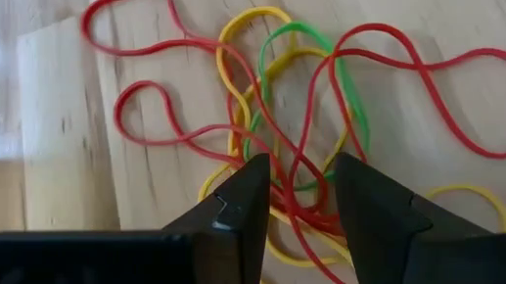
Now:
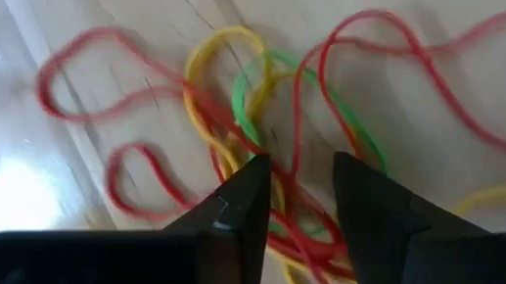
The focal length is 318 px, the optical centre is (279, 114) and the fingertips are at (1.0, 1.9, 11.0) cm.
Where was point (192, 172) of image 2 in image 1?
[202, 117]
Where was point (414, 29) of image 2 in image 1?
[416, 48]
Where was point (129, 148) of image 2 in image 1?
[149, 86]
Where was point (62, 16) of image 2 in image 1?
out of view
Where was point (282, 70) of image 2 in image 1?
[304, 50]
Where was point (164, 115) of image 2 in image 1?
[192, 65]
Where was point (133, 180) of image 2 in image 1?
[142, 113]
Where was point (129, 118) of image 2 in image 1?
[158, 61]
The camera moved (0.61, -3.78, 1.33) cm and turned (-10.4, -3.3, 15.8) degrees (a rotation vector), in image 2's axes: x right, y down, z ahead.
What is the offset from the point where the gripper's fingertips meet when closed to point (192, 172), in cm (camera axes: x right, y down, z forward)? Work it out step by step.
Match in image 1: (202, 117)
Lens distortion: small
Corrected for the turn = (202, 117) rotated by (10.4, 3.3, -15.8) degrees = (216, 78)
Disparity in y = 78 - 172 = -94 px
Pixels from centre = 78 - 114 = -36 px
Depth = (focal length · move down - pixels from centre · move ahead) / disparity = (318 · (-3.78) - (-36) · 1.33) / (-94) = (-1202.04 - (-47.88)) / (-94) = -1154.16 / (-94) = 12.3 cm
Right of the camera = (x - centre x) · depth / focal length = (192 - 279) · 12.3 / 318 = -3.4 cm
Down from the camera = (y - centre y) · depth / focal length = (172 - 114) · 12.3 / 318 = 2.2 cm
From the fingertips = (right, down, depth) - fingertips = (-3.4, 2.2, 12.3) - (1.0, 1.9, 11.0) = (-4.4, 0.3, 1.3) cm
Is that point where the fingertips would close? maybe
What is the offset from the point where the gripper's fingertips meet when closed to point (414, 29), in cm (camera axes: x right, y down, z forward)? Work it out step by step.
Match in image 1: (416, 48)
Lens distortion: small
Corrected for the turn = (416, 48) rotated by (10.4, 3.3, -15.8) degrees = (414, -59)
Disparity in y = -59 - 29 = -88 px
Pixels from centre = -59 - 114 = -173 px
Depth = (focal length · move down - pixels from centre · move ahead) / disparity = (318 · (-3.78) - (-173) · 1.33) / (-88) = (-1202.04 - (-230.09)) / (-88) = -971.95 / (-88) = 11.0 cm
Right of the camera = (x - centre x) · depth / focal length = (414 - 279) · 11.0 / 318 = 4.7 cm
Down from the camera = (y - centre y) · depth / focal length = (29 - 114) · 11.0 / 318 = -2.9 cm
From the fingertips = (right, down, depth) - fingertips = (4.7, -2.9, 11.0) - (1.0, 1.9, 11.0) = (3.7, -4.8, 0.0) cm
Is that point where the fingertips would close? no
